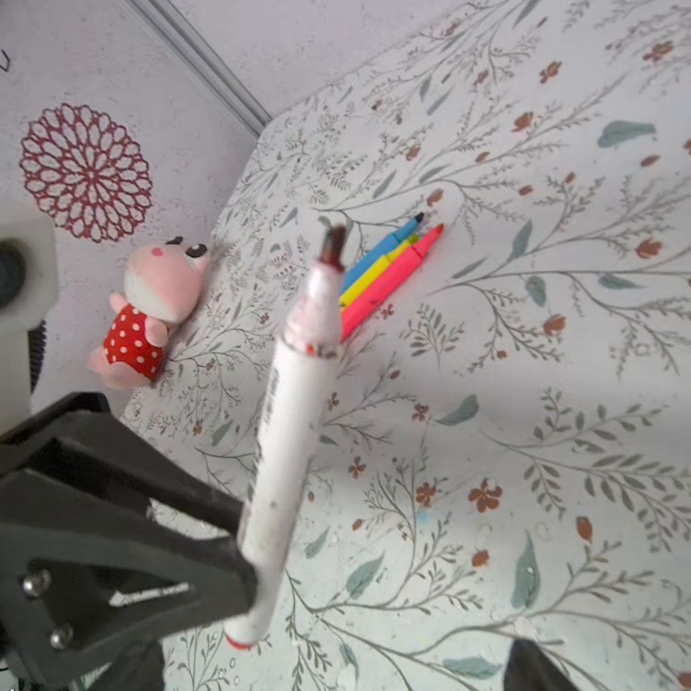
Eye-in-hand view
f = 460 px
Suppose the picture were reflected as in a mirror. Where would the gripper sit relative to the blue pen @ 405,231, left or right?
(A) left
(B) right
B
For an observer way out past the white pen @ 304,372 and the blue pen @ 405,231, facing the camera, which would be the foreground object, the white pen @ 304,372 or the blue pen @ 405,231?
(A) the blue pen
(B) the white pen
A
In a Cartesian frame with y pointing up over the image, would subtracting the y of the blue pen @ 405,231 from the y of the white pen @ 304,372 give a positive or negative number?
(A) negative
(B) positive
A
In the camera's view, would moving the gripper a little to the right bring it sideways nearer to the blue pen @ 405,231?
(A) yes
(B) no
A
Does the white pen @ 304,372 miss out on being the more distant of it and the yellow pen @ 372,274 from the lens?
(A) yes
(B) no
A
